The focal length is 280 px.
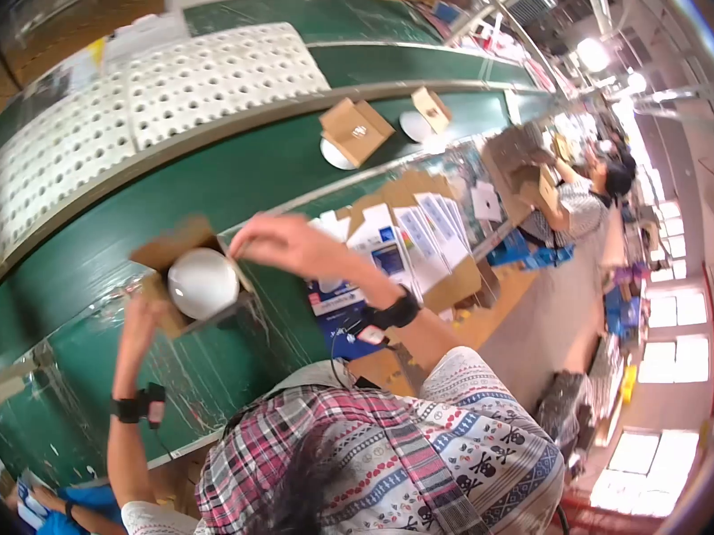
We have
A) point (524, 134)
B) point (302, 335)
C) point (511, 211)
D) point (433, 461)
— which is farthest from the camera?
point (511, 211)

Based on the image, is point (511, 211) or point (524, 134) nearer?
point (524, 134)

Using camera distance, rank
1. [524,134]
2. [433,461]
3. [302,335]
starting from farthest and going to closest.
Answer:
1. [524,134]
2. [302,335]
3. [433,461]

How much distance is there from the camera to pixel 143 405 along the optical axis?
0.258 meters

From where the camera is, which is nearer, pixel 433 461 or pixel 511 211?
pixel 433 461

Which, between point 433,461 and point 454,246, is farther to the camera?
point 454,246

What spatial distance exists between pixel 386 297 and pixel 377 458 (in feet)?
0.596

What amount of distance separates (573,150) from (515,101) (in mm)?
940

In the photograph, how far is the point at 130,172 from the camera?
410mm

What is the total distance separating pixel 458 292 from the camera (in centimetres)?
69.3

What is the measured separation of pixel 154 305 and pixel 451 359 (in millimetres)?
402

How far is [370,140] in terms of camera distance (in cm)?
62.4

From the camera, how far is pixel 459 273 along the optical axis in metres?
0.691

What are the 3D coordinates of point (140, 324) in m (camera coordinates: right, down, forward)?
(-0.271, 0.076, 0.263)

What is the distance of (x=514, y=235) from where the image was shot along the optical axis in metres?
1.440

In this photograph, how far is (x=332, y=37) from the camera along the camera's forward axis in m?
0.691

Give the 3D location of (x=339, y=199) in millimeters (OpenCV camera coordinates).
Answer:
(-41, -168, 658)

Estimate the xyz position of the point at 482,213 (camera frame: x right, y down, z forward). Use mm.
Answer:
(465, -196, 930)

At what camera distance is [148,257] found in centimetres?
27.4

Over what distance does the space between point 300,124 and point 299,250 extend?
0.498 metres

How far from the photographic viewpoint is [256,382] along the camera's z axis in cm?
56.2

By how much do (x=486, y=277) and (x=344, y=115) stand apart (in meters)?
1.221

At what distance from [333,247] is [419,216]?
0.428 meters
